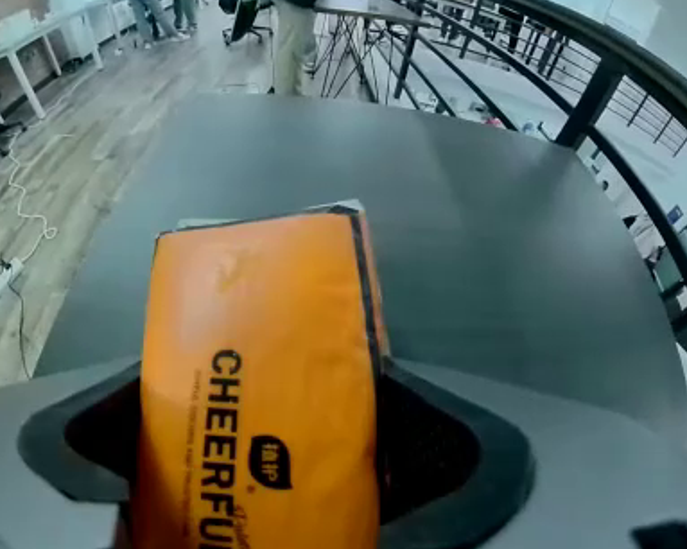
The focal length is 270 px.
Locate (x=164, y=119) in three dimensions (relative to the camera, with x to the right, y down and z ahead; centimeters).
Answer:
(-129.0, -115.3, 151.5)

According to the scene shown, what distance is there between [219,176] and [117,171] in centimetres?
158.6

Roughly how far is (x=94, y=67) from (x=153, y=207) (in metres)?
3.939

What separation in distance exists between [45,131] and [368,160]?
2771mm

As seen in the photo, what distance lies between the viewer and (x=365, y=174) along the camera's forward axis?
33.7 centimetres

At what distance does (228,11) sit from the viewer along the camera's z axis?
2.147 meters

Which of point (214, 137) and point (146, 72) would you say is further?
point (146, 72)

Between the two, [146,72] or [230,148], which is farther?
[146,72]

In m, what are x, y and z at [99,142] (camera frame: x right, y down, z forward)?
(-1.685, -0.912, 1.269)

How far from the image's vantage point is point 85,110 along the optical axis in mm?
1399

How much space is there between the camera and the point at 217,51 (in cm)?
229.4

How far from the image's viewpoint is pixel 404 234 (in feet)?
0.992

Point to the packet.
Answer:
[257,461]

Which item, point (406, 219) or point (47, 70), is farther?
point (47, 70)

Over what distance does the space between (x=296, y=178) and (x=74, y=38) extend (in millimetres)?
4373

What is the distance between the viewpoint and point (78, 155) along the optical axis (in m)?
1.170

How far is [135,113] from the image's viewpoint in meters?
1.489

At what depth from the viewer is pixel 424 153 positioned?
0.389m
